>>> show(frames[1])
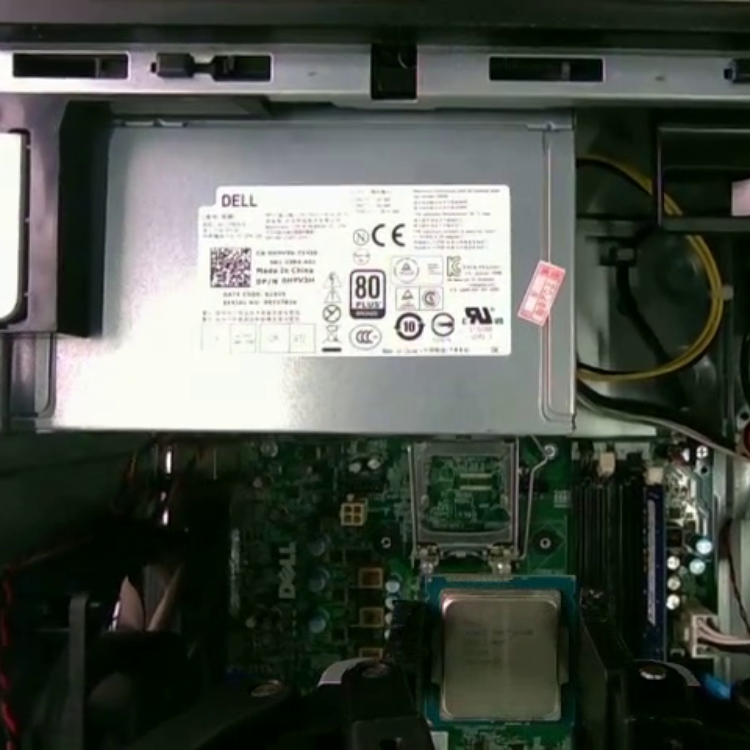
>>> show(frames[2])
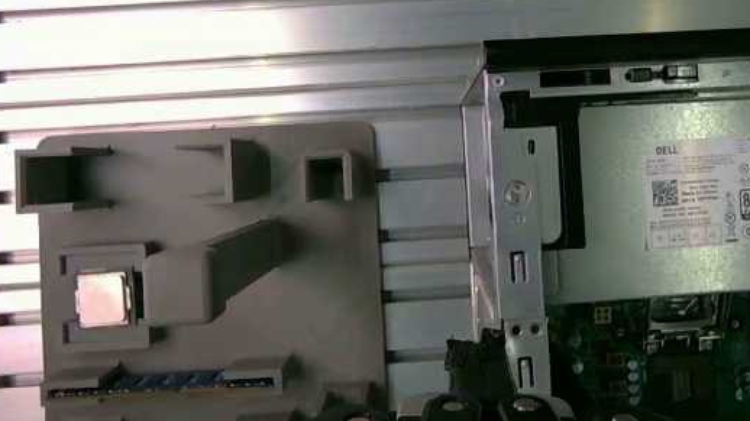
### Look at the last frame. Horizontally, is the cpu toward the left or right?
Left.

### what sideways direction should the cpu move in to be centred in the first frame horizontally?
Left.

